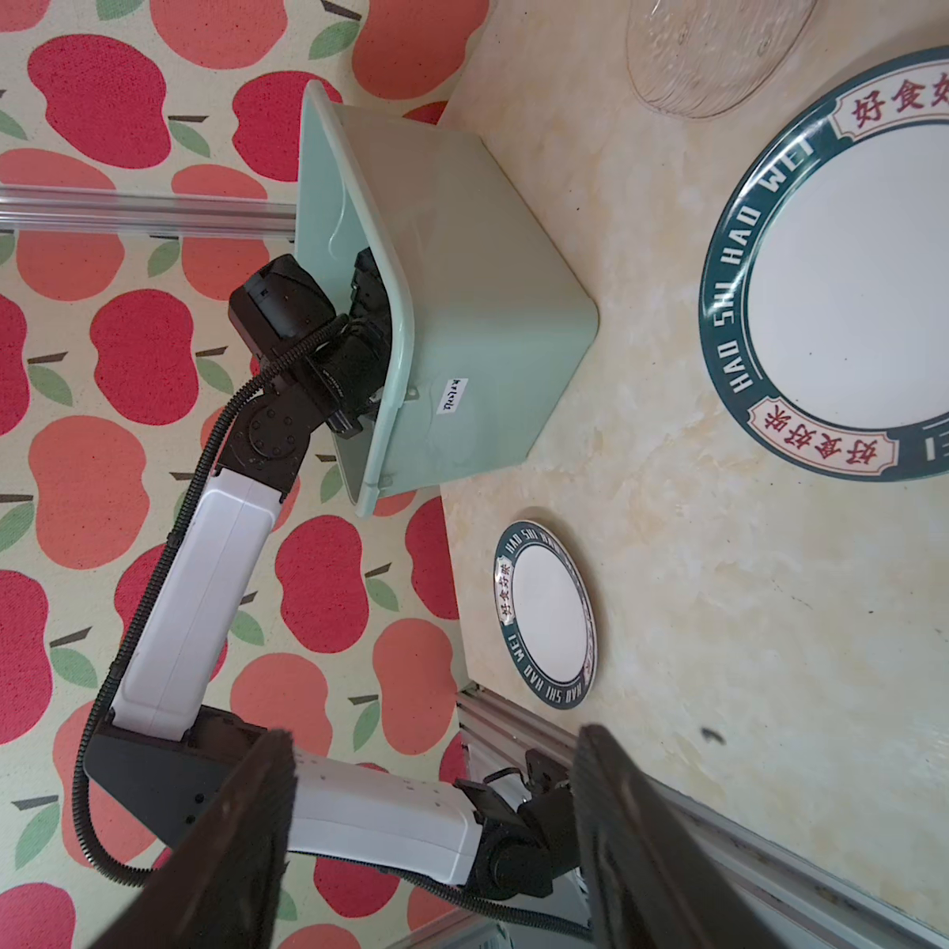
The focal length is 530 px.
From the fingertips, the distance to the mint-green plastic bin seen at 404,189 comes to 45 centimeters.
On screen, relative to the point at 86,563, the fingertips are lower.
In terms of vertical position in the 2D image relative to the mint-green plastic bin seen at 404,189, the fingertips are further down.
